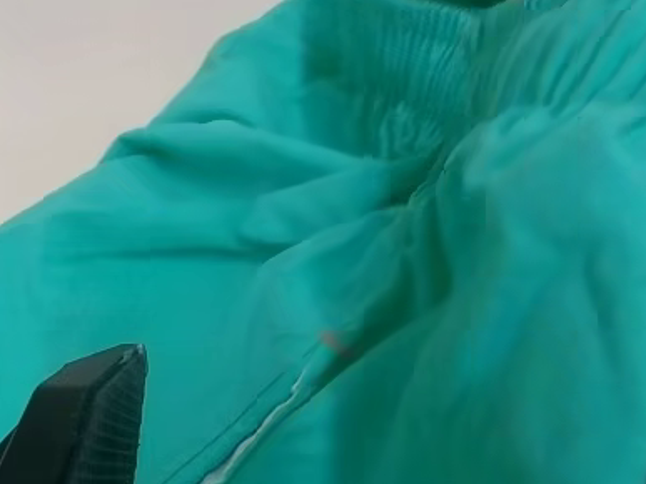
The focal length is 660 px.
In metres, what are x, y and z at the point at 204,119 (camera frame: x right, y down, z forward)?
(-0.030, -0.031, 0.169)

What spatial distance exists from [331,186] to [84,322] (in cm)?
6.4

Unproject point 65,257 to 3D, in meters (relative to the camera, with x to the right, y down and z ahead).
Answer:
(-0.061, 0.004, 0.153)

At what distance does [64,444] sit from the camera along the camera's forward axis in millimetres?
67

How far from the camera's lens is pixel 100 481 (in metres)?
0.07

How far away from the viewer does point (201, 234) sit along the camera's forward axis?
0.15m

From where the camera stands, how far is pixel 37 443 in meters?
0.07

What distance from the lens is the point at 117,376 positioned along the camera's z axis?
8.2 cm

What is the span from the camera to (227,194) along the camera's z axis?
15.8cm

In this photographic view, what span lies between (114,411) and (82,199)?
0.09 metres

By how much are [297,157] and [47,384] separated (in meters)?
0.09

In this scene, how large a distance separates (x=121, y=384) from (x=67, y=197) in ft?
0.29

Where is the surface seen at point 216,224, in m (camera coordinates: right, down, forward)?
(-0.025, -0.004, 0.154)

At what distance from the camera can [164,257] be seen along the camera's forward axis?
0.15 m

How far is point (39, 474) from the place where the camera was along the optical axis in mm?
63

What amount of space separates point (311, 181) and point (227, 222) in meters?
0.02

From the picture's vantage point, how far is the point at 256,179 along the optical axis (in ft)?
0.52
